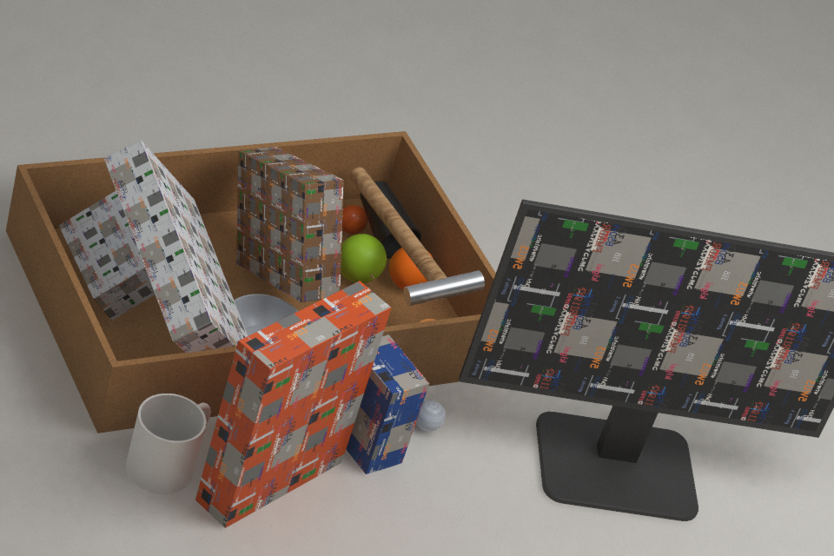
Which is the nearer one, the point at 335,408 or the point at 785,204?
the point at 335,408

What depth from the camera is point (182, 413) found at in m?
3.076

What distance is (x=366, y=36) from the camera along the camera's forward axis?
3.932 m

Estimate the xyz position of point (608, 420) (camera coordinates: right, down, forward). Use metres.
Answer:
(0.261, 0.194, 3.275)

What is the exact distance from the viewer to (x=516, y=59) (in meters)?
3.988

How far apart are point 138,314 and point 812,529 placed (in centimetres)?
97.2

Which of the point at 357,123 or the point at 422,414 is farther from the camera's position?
the point at 357,123

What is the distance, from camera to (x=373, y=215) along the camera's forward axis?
348.8 centimetres

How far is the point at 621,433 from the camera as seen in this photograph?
3267 mm

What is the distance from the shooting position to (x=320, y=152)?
137.85 inches

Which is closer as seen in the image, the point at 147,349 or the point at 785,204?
the point at 147,349

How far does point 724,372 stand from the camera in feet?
10.445

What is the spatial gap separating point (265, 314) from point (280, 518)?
1.200 feet

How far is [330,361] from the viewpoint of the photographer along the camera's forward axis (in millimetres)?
2968

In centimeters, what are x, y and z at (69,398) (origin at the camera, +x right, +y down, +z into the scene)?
(-45.6, 15.8, 314.6)

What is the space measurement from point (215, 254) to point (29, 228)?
0.254 meters

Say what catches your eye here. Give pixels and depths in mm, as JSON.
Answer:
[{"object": "ball", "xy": [431, 416], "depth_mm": 3237}, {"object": "hammer", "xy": [415, 250], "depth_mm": 3345}]

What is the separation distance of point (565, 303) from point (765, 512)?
0.463 meters
